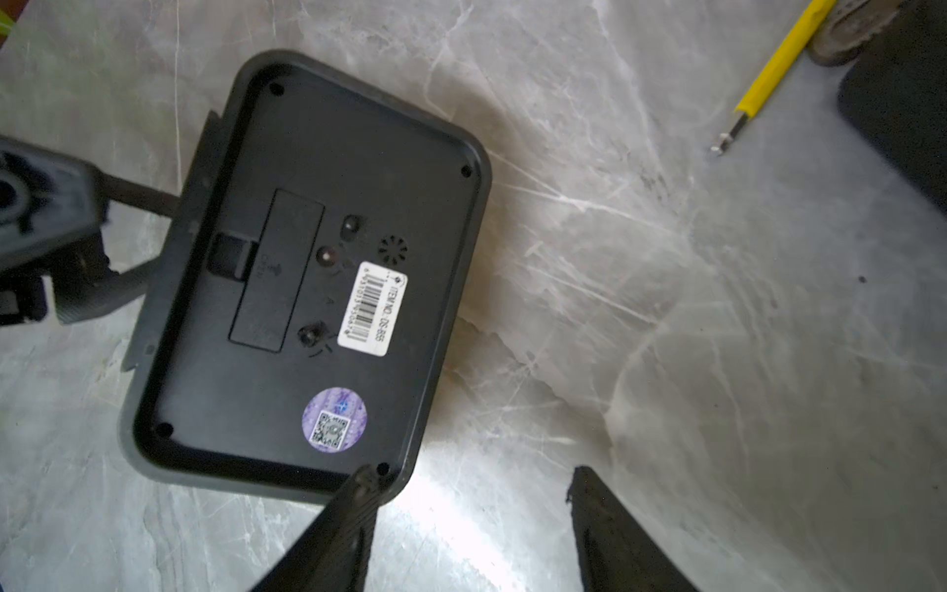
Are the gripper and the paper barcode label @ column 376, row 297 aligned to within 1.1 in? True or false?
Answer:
False
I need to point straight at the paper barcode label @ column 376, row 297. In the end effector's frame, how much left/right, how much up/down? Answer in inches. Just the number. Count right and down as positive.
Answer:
(-1.6, -1.0)
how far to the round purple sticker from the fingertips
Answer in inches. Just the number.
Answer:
2.6
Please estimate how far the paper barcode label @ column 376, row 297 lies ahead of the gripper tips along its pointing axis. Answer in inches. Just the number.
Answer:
2.3
